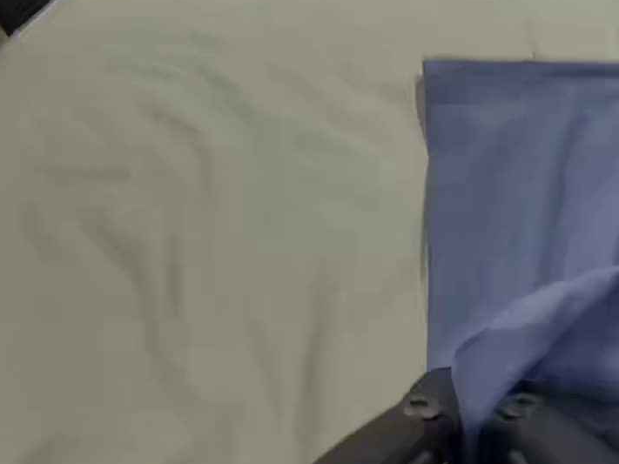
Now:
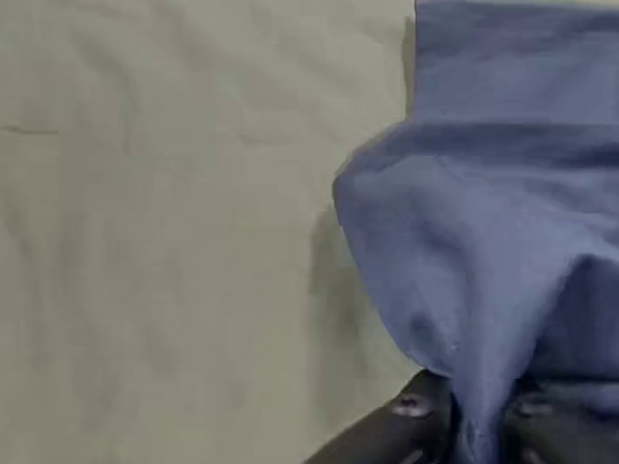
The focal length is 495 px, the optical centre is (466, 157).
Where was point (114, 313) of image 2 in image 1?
[216, 312]
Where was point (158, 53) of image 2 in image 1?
[209, 111]
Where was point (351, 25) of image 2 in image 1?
[370, 87]
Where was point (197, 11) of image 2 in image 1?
[235, 74]
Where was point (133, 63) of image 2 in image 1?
[188, 119]
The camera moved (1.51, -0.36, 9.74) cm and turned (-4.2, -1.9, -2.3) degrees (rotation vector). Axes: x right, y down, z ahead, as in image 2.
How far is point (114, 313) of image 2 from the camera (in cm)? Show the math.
Same point in image 1: (216, 312)
Lens distortion: too large to triangulate
Estimated depth ≈ 18.4 cm
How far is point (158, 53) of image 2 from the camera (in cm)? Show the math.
Same point in image 1: (209, 111)
Lens distortion: too large to triangulate
Estimated depth ≈ 33.8 cm
